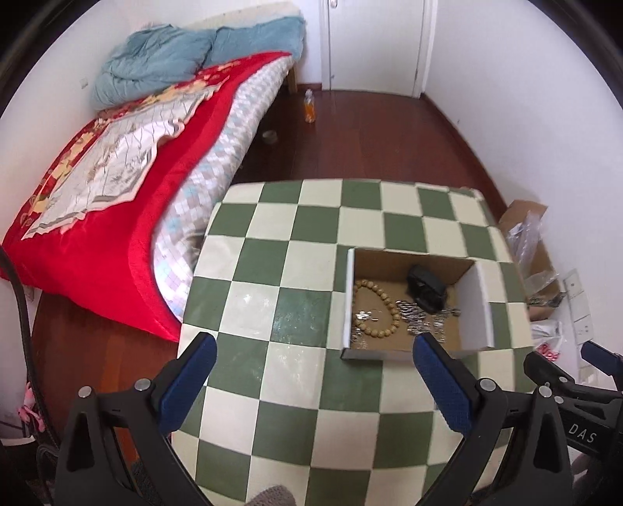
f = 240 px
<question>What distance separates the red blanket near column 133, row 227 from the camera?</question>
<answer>around 0.338 meters</answer>
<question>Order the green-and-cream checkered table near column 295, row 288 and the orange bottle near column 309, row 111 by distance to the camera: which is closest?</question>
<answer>the green-and-cream checkered table</answer>
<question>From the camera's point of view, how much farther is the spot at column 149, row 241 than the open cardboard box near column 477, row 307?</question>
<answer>around 0.089 meters</answer>
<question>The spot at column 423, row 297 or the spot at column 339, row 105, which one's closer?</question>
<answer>the spot at column 423, row 297</answer>
